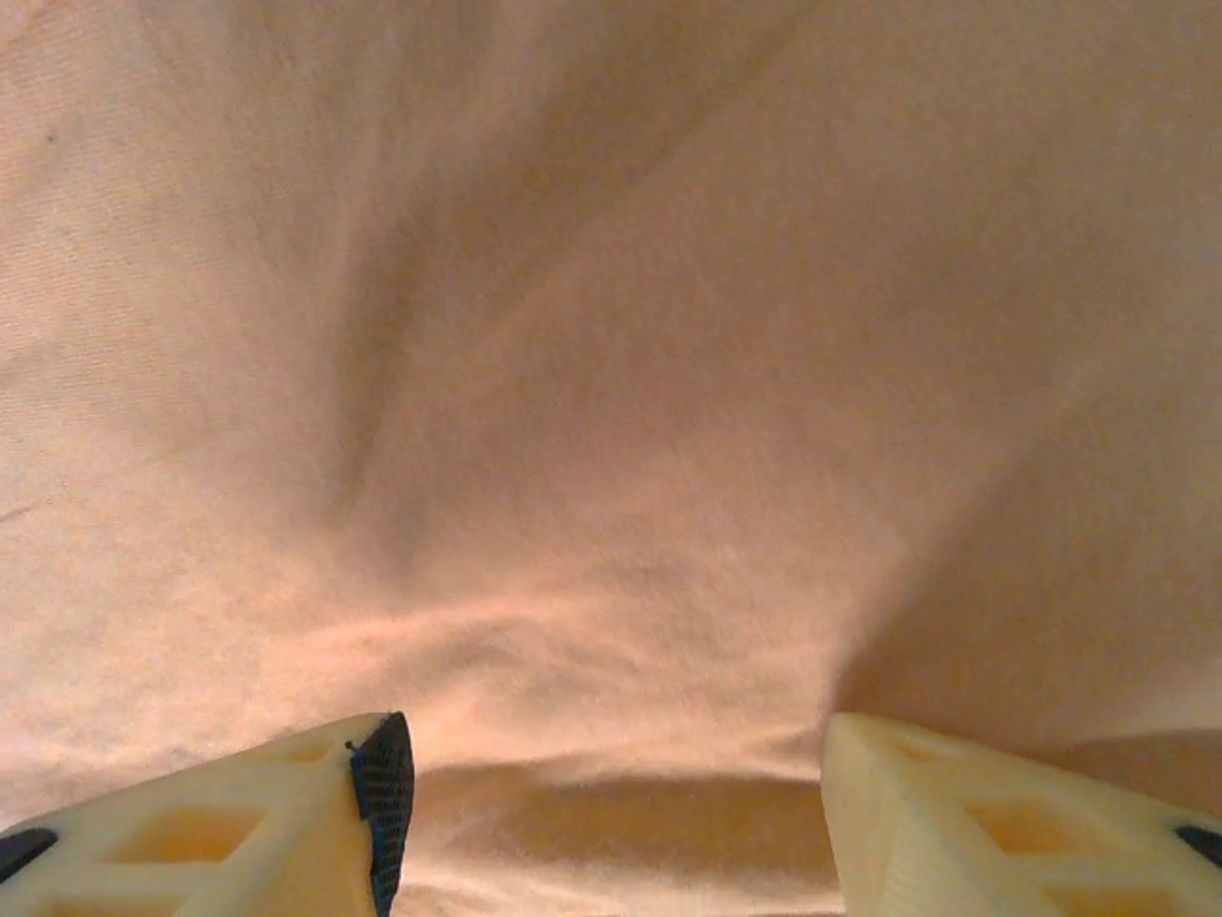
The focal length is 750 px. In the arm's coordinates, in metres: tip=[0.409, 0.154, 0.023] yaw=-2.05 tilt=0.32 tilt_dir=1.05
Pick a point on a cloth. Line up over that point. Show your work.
Cloth: pixel (621, 390)
Going straight down, the gripper lands at: (641, 691)
Offset right in the image ≈ -0.003 m
Offset up in the image ≈ 0.043 m
Image right, in the arm's axes = (cos(yaw), sin(yaw)) = (cos(-2.05), sin(-2.05)) = (-0.461, -0.887)
Image up, in the arm's axes = (-sin(yaw), cos(yaw)) = (0.887, -0.461)
Move = offset right × image right + offset up × image up = -0.003 × (-0.461, -0.887) + 0.043 × (0.887, -0.461) = (0.040, -0.017) m
New position = tip + move = (0.409, 0.154) + (0.040, -0.017) = (0.449, 0.137) m
Length of the move = √(0.040² + (-0.017)²) = 0.043 m
Lined up before the move (within 0.02 m)? 0.043 ≥ 0.02, so no
